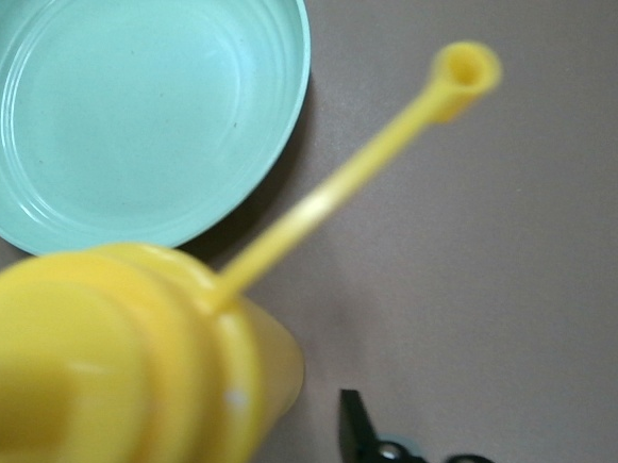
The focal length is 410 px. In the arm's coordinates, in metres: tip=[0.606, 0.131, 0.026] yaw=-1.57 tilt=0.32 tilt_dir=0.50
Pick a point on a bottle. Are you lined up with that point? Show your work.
Bottle: at (97, 373)
Spot straight below the gripper: (266, 395)
Offset right in the image ≈ 0.003 m
Offset up in the image ≈ 0.026 m
Image right, in the arm's axes = (cos(yaw), sin(yaw)) = (cos(-1.57), sin(-1.57)) = (0.001, -1.000)
Image up, in the arm's axes = (-sin(yaw), cos(yaw)) = (1.000, 0.001)
Move = offset right × image right + offset up × image up = 0.003 × (0.001, -1.000) + 0.026 × (1.000, 0.001) = (0.026, -0.003) m
Target = tip + move = (0.606, 0.131) + (0.026, -0.003) = (0.632, 0.128) m
Distance to move = √(0.026² + (-0.003)²) = 0.026 m
Lined up (within 0.02 m)? 0.026 ≥ 0.02, so no
